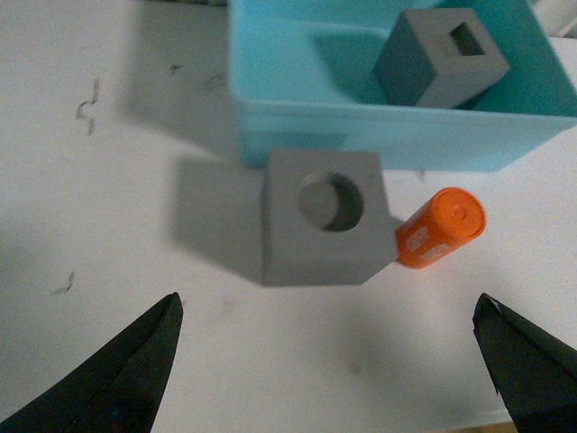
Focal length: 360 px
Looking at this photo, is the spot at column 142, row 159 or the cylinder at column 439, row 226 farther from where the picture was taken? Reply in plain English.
The farther one is the spot at column 142, row 159.
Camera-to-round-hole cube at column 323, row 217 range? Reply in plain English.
I'd estimate 27.0 cm.
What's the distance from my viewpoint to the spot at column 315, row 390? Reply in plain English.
Somewhere near 28.5 cm.
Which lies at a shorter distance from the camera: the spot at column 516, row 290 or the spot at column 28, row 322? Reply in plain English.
The spot at column 28, row 322, it seems.
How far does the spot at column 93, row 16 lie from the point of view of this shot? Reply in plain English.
Approximately 41.1 cm.
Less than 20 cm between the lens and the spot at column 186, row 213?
No
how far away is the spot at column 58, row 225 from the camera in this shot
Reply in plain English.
That's 30.8 cm.
